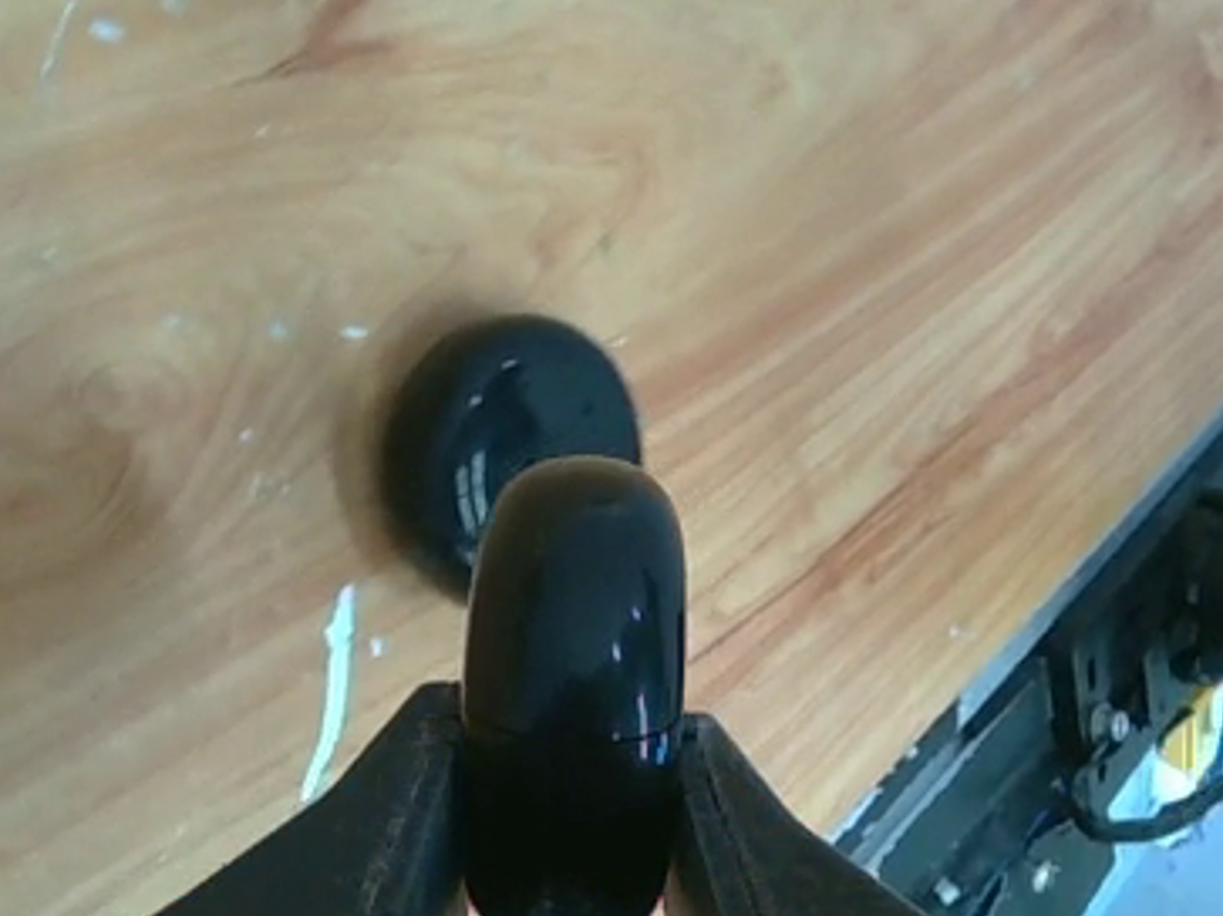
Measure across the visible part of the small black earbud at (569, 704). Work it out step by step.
Physical size ≈ 1.9 cm
Edges: (464, 698), (679, 711)
Size in pixels = √((679 - 464)² + (711 - 698)²) = 215 px
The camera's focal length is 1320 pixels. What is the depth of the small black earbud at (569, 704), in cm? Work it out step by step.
Depth = focal length · physical size / size in pixels = 1320 · 1.9 / 215 = 11.7 cm
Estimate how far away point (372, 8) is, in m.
0.197
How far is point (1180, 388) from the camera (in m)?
0.454
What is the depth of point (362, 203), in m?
0.200
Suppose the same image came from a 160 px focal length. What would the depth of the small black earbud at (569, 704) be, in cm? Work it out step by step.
Depth = focal length · physical size / size in pixels = 160 · 1.9 / 215 = 1.4 cm
